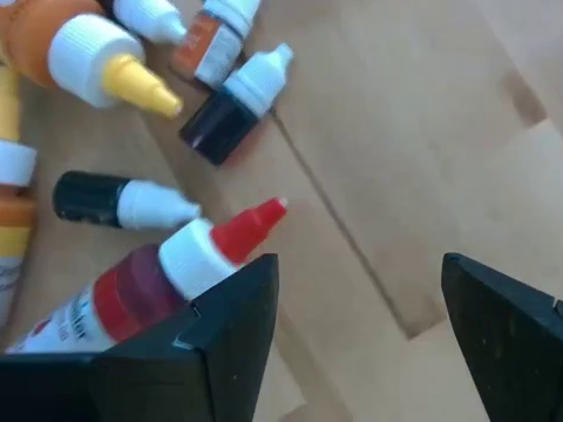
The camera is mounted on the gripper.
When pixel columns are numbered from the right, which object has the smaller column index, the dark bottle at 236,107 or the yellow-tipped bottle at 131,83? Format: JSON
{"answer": "the dark bottle"}
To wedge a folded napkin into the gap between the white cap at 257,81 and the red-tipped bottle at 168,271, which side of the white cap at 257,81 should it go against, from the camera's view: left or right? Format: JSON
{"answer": "left"}
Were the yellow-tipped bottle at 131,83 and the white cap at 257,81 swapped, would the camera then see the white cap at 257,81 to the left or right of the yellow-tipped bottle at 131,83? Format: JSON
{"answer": "left"}
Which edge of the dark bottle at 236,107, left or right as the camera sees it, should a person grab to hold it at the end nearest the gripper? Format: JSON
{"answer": "right"}
